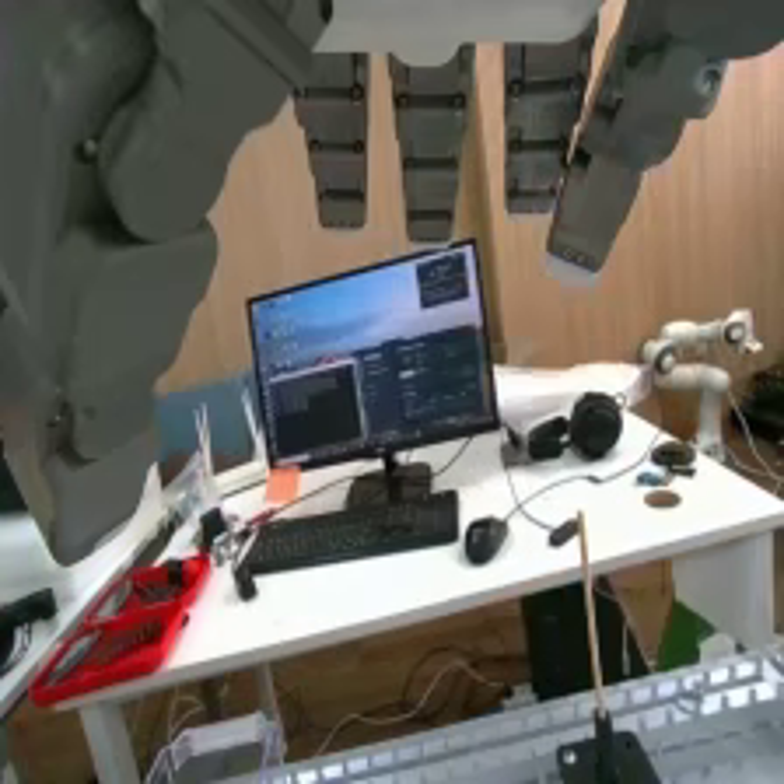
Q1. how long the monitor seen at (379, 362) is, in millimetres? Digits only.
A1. 530

